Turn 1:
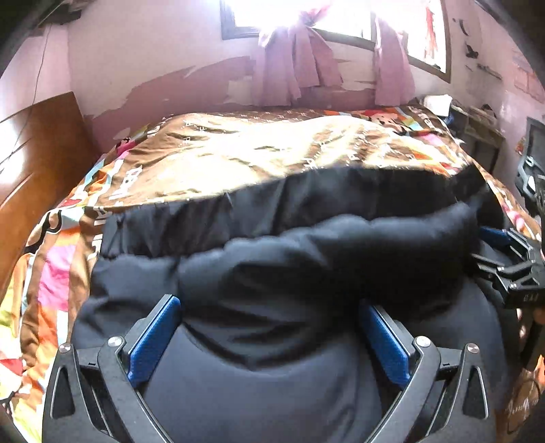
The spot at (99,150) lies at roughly 33.6 inches from the camera.
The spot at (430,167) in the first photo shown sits 14.1 inches from the camera.
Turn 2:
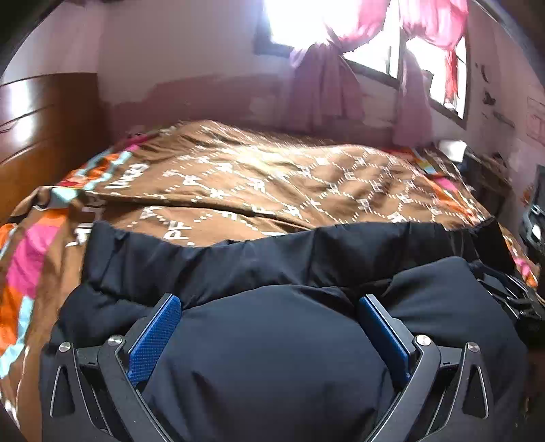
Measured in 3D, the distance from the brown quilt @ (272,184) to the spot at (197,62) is 37.1 inches.
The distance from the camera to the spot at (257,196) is 11.9 inches.
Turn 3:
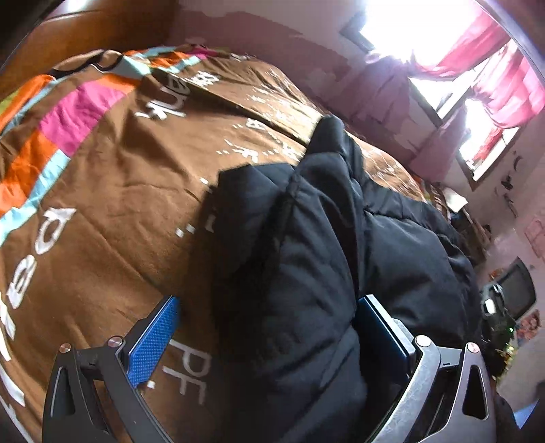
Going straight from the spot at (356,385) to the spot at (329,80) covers 47.7 inches.
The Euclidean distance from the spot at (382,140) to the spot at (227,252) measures 51.0 inches.
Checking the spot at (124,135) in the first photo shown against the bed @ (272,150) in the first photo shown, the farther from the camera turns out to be the spot at (124,135) in the first photo shown.
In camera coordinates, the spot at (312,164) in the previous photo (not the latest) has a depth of 17.1 inches.
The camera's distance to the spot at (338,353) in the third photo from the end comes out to 3.5 inches.
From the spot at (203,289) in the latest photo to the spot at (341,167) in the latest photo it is 4.3 inches.
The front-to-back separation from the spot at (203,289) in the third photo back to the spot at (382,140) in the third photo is 36.4 inches.
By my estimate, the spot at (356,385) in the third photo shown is 2.8 inches from the camera.
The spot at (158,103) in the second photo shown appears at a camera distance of 32.2 inches.
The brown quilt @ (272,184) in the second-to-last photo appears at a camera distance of 13.4 inches.
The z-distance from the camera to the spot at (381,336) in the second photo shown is 3.1 inches.
